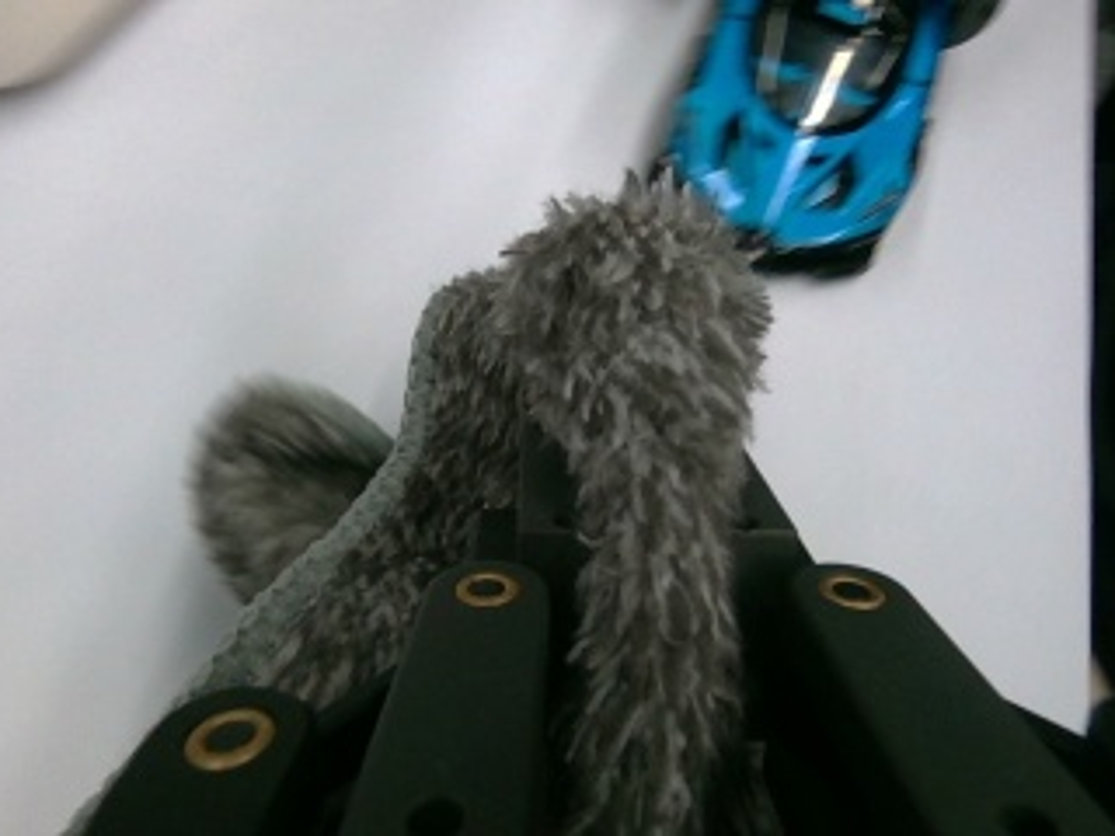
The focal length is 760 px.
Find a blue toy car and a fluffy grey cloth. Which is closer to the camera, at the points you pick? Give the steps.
Blue toy car: at (796, 130), depth ≈ 20.1 cm
Fluffy grey cloth: at (597, 339), depth ≈ 7.8 cm
Compare the depths: 7.8 < 20.1
Closer to the camera: fluffy grey cloth
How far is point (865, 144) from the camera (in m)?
0.20
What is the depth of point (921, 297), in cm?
21.4
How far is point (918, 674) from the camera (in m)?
0.06
